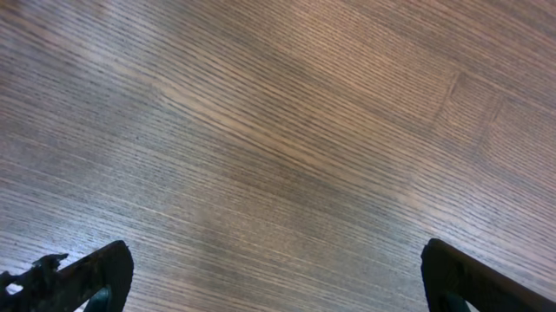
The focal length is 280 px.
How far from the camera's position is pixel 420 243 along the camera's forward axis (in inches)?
7.24

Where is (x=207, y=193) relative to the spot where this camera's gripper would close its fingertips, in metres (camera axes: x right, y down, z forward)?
(-0.041, -0.012, 0.067)

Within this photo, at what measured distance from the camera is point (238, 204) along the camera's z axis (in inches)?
6.50

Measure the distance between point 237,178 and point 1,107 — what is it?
0.127m

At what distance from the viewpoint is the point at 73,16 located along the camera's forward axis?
148 mm

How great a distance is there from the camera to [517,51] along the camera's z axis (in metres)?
0.188

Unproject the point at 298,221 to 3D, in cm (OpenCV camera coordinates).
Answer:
(1.1, 3.9, 17.1)

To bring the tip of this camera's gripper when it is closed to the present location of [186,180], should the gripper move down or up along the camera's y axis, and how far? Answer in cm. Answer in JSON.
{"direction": "up", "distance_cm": 2.0}

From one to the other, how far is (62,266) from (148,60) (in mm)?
123

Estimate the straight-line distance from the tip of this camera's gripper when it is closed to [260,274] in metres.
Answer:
0.083

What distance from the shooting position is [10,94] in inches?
5.72

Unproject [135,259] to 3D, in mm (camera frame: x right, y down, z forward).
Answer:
(-81, 58, 158)

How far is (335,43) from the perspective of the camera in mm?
169

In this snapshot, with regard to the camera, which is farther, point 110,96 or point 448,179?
point 448,179

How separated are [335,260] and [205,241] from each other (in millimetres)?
81

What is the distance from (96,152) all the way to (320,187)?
5.02 inches

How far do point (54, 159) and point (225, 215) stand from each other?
0.316ft

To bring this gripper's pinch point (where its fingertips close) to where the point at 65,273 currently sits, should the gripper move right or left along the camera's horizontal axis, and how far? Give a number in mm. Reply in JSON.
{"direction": "left", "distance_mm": 52}

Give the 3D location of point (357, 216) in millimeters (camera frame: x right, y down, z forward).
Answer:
(49, 37, 176)

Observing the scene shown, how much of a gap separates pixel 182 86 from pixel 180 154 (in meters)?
0.038

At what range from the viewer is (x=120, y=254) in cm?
8.7

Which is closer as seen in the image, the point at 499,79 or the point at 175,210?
the point at 175,210

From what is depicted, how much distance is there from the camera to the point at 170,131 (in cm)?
15.8

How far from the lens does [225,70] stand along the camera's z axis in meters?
0.161
